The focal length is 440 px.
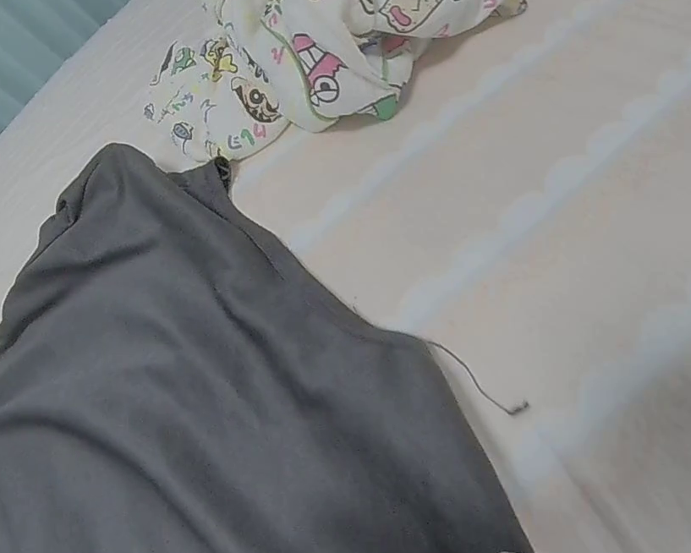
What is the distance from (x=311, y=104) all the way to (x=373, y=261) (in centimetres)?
11.1

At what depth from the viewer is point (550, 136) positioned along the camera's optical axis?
0.206 meters

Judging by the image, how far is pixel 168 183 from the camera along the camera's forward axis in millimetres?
279

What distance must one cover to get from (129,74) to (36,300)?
0.394 m

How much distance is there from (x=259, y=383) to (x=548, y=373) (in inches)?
4.74

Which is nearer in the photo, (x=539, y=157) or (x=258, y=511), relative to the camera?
(x=258, y=511)

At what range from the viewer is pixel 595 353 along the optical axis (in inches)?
5.78

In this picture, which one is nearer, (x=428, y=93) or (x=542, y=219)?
(x=542, y=219)

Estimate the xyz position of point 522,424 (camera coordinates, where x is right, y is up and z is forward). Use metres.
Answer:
(0.063, -0.050, 0.144)

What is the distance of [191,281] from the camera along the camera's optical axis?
0.794ft

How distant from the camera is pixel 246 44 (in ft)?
0.923

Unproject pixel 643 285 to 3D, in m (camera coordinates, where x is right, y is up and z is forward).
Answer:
(0.112, 0.000, 0.152)

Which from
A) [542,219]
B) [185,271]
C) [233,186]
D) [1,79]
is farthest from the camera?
[1,79]

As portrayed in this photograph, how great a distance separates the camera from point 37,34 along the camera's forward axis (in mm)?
1133

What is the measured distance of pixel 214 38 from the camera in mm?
345

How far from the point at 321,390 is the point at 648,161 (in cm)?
17.4

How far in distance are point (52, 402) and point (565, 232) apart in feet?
1.022

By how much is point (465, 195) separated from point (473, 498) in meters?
0.135

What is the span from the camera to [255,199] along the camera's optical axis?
27.2 centimetres

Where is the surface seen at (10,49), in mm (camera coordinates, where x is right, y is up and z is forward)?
(-1036, 786, 1109)

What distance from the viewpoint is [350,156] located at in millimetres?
257

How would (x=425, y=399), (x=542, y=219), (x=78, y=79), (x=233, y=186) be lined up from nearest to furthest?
(x=425, y=399), (x=542, y=219), (x=233, y=186), (x=78, y=79)
